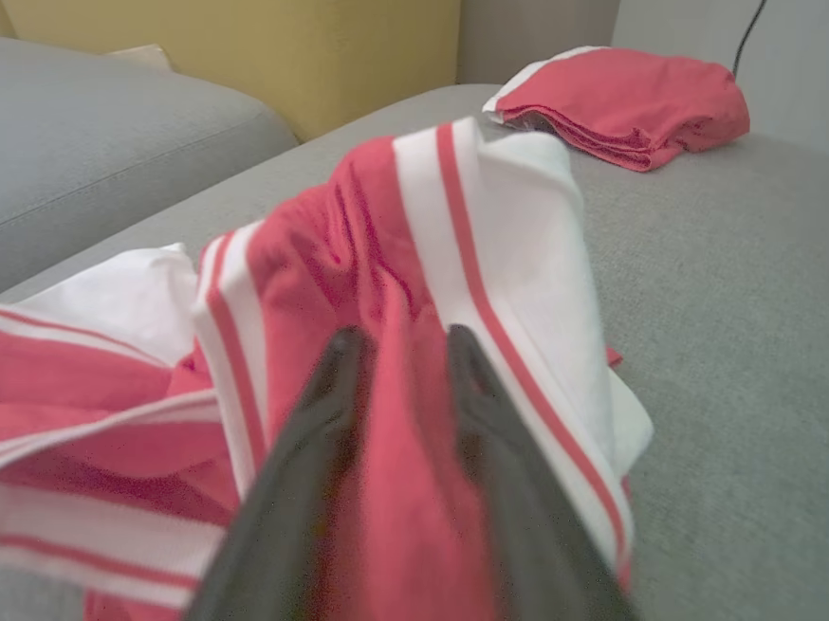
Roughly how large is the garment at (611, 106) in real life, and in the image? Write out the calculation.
Real size ≈ 20.3 cm
Opposite edges: (499, 91), (749, 126)
Apparent size = √((749 - 499)² + (126 - 91)²) = 252 px
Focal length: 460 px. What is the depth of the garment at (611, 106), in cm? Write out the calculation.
Distance = focal length · real size / apparent size = 460 · 20.3 / 252 = 37.1 cm
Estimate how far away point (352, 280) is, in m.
0.107
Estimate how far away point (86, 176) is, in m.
0.477
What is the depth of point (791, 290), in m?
0.267
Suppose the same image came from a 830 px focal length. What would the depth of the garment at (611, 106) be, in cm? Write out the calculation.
Distance = focal length · real size / apparent size = 830 · 20.3 / 252 = 66.9 cm
